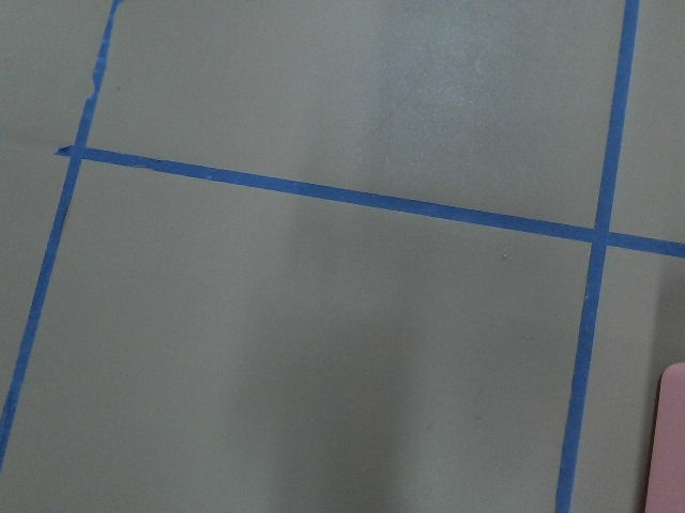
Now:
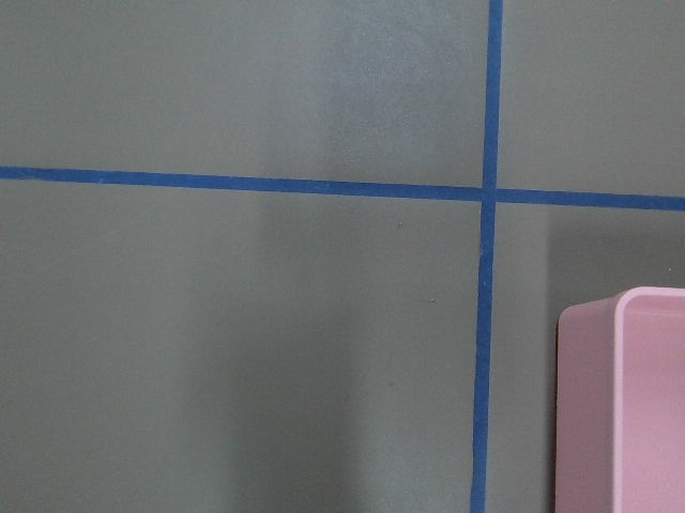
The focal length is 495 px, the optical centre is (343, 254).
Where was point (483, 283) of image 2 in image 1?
[584, 327]
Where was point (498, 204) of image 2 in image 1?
[609, 248]
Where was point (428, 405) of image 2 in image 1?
[513, 445]
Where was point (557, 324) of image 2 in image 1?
[660, 378]
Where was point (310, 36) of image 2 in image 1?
[431, 58]
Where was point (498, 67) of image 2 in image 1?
[622, 108]
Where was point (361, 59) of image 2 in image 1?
[480, 85]
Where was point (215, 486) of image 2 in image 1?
[286, 495]
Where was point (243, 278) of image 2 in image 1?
[337, 290]
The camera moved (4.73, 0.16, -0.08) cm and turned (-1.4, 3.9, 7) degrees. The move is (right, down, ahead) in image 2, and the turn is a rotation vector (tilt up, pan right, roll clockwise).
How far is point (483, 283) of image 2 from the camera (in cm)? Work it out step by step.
Same point in image 1: (584, 327)
Lens distortion: small
Without the rotation = (584, 327) rotated by (1.4, -3.9, -7) degrees = (549, 286)
Disparity in x = 549 − 483 = 66 px
Pixels from centre = 549 − 343 = 206 px
Depth = (focal length × move right − pixels from centre × move ahead) / disparity = (495 × 4.73 − 206 × (-0.08)) / 66 = (2341.35 − (-16.48)) / 66 = 2357.83 / 66 = 35.7 cm
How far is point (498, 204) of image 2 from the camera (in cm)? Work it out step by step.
Same point in image 1: (609, 248)
Lens distortion: small
Without the rotation = (609, 248) rotated by (1.4, -3.9, -7) degrees = (564, 207)
Disparity in x = 564 − 498 = 66 px
Pixels from centre = 564 − 343 = 221 px
Depth = (focal length × move right − pixels from centre × move ahead) / disparity = (495 × 4.73 − 221 × (-0.08)) / 66 = (2341.35 − (-17.68)) / 66 = 2359.03 / 66 = 35.7 cm
